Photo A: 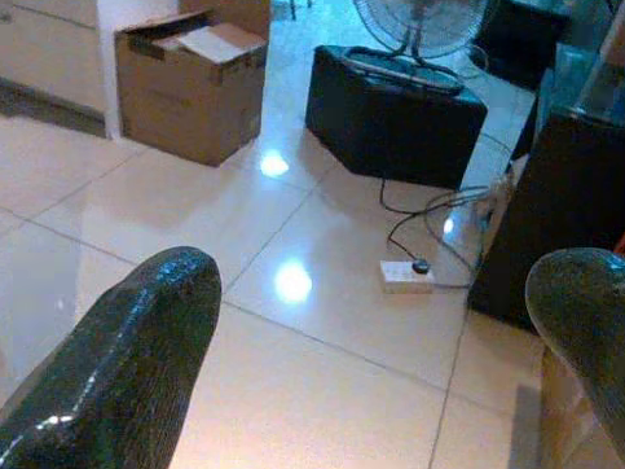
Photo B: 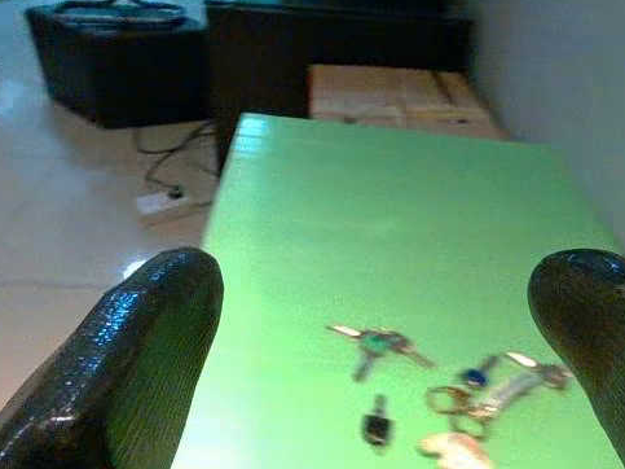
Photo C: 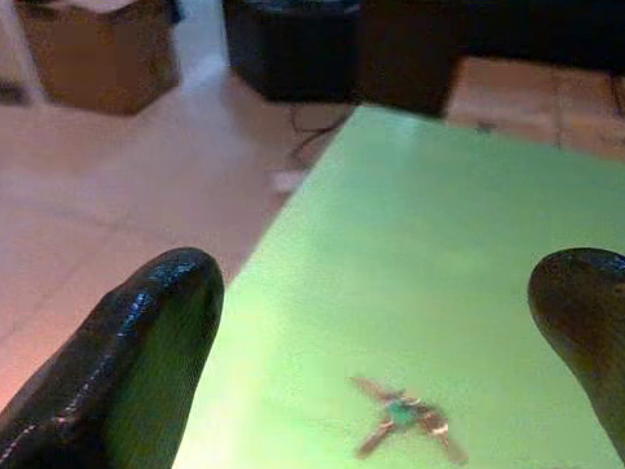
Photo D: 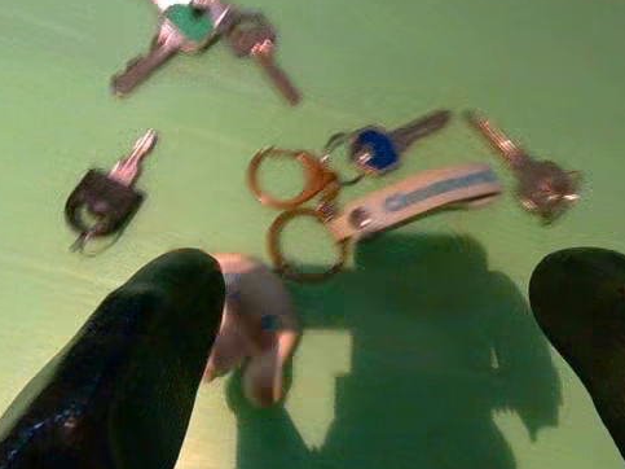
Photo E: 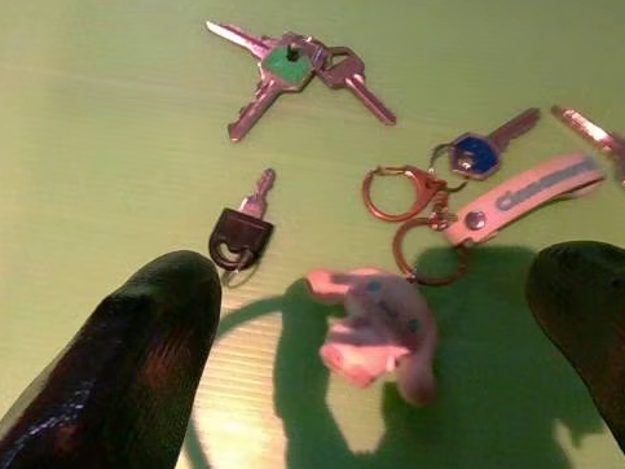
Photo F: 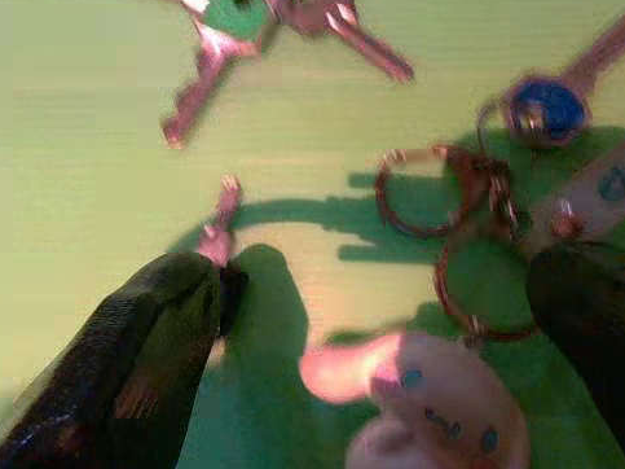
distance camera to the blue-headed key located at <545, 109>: 122mm
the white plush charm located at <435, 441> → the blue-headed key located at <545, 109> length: 81mm
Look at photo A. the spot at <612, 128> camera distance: 842mm
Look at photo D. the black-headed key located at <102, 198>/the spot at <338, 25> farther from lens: the spot at <338, 25>
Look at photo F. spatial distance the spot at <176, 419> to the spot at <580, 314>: 67mm
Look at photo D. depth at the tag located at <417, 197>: 170mm
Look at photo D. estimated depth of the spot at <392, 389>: 163mm
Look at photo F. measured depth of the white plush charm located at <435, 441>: 92mm
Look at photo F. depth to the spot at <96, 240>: 133mm
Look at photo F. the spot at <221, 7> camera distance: 142mm
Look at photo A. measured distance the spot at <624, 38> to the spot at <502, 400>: 806mm
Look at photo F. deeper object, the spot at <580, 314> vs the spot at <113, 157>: the spot at <113, 157>
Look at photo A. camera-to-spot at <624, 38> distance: 1068mm
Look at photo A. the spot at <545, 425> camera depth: 952mm
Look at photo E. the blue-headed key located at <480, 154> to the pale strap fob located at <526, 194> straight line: 25mm
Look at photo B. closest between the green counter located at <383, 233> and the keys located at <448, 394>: the keys
